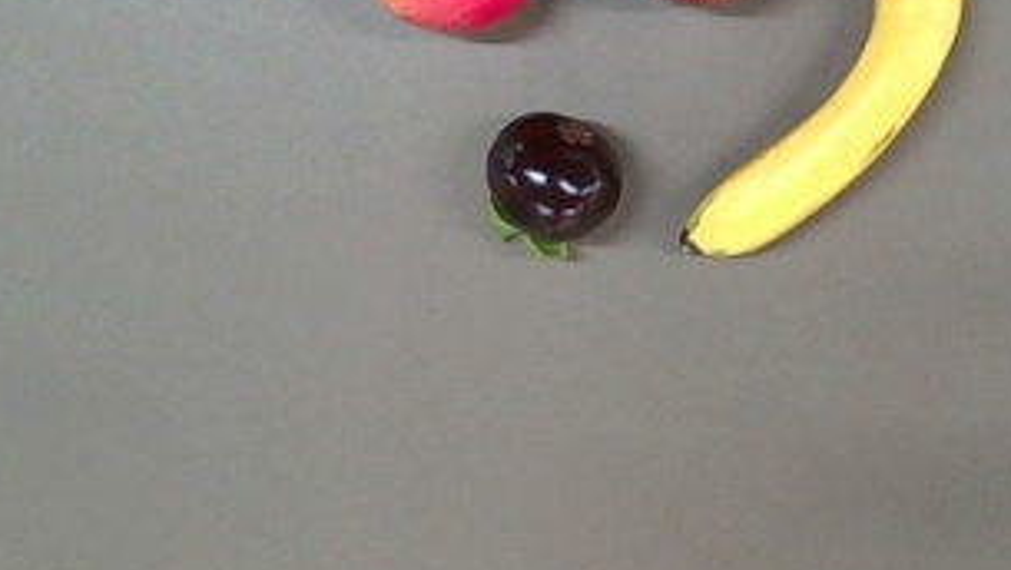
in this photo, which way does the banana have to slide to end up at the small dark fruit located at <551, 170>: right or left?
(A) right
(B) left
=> B
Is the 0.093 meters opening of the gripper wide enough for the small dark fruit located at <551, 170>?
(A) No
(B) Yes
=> B
